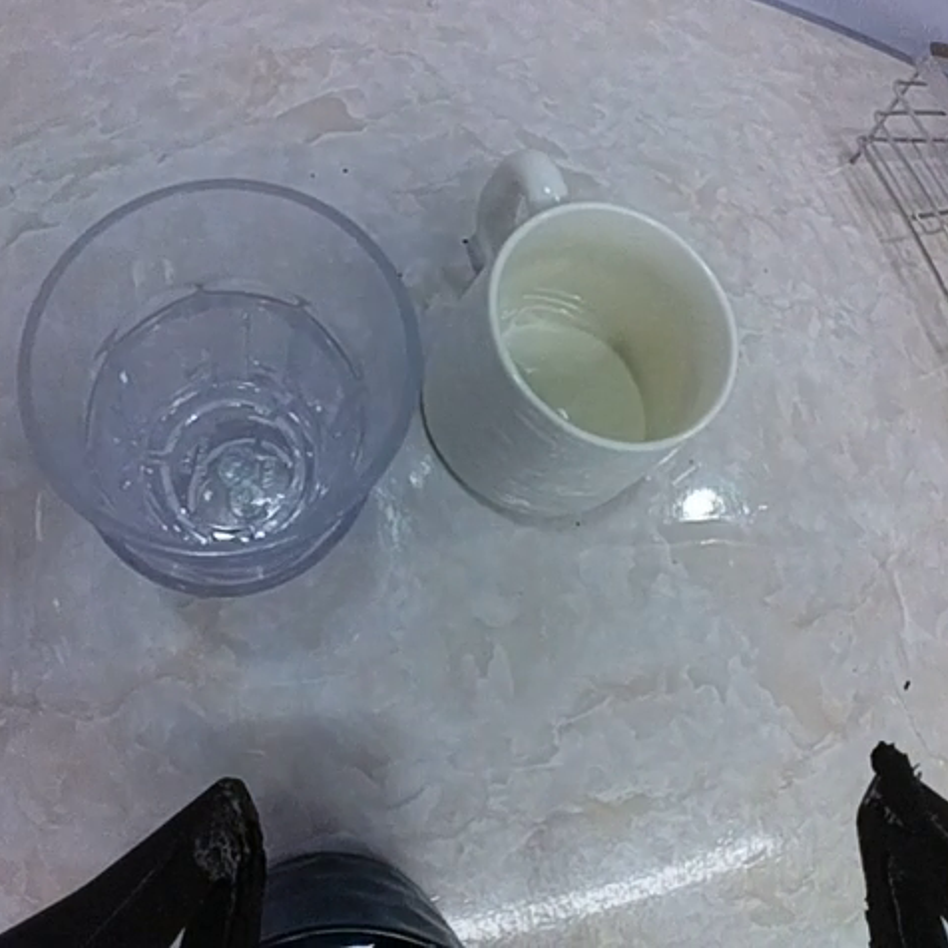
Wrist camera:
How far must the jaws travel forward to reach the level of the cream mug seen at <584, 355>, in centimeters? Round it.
24 centimeters.
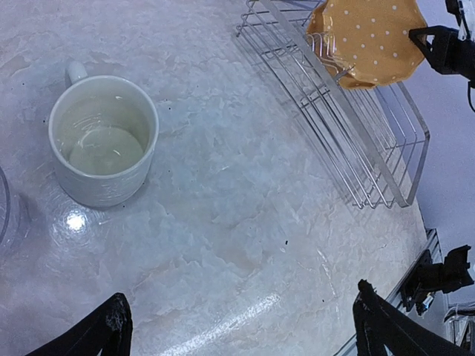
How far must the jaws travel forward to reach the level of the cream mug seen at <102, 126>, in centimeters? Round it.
19 centimeters.
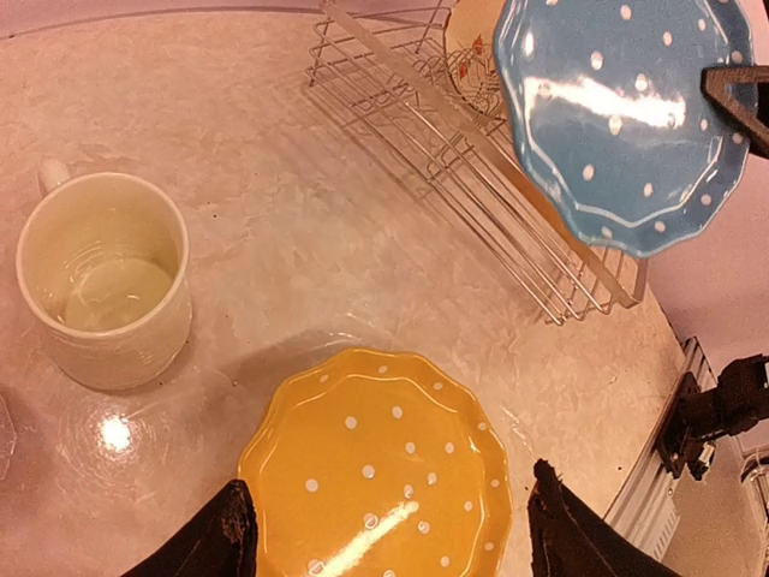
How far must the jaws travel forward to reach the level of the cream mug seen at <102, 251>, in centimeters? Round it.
15 centimeters.
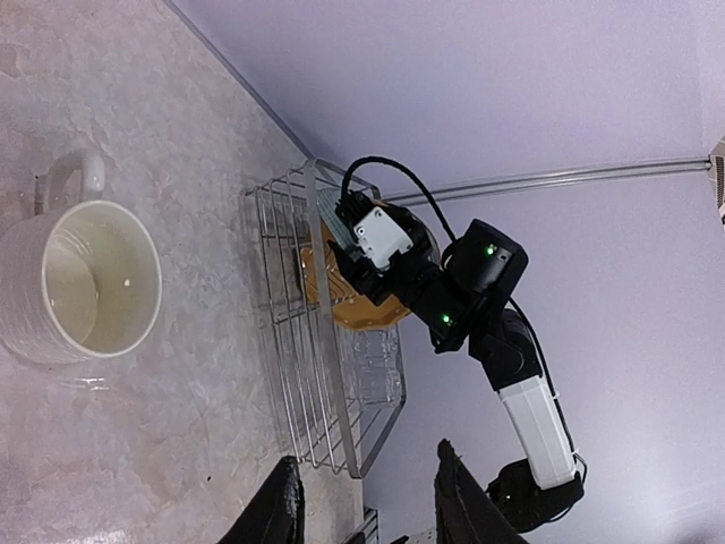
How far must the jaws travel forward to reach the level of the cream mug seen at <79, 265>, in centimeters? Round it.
16 centimeters.
